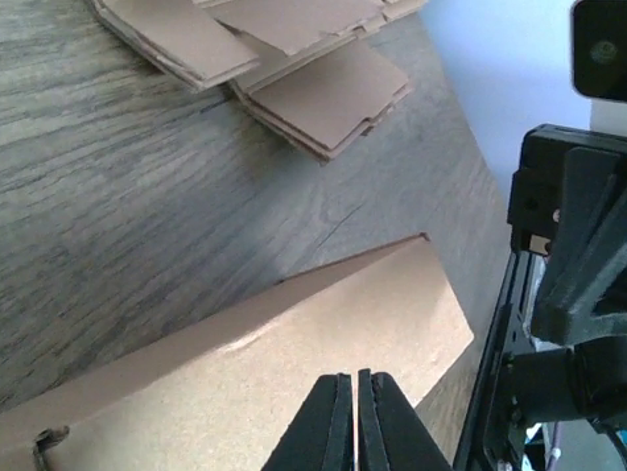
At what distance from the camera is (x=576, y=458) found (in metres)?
0.588

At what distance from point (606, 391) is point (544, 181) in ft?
0.880

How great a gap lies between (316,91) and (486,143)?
430mm

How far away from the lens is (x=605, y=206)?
16.8 cm

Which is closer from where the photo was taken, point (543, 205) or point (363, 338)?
point (363, 338)

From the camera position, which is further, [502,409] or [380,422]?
[502,409]

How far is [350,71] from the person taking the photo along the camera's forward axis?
1.248ft

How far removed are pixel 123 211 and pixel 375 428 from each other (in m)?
0.181

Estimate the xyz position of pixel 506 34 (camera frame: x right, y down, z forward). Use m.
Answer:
(0.242, -0.252, 0.622)

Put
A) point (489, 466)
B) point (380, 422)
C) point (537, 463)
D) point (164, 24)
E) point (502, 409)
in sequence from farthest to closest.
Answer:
point (537, 463) > point (502, 409) > point (489, 466) > point (164, 24) > point (380, 422)

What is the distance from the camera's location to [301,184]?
0.329 meters

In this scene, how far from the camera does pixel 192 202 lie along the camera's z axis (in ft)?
0.839

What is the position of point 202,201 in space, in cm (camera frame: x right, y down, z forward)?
(-5.4, -1.7, 26.1)

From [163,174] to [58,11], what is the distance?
0.081 metres

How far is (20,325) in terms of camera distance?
0.183 m

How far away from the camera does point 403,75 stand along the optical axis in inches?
16.64

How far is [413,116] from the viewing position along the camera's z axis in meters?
0.502

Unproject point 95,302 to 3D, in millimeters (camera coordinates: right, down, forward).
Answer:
(-83, 26, 205)

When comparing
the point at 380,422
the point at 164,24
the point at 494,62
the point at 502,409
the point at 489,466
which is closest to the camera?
the point at 380,422

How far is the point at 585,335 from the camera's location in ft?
0.516

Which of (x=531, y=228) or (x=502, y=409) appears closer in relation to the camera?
(x=531, y=228)

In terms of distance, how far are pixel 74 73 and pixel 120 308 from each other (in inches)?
4.01
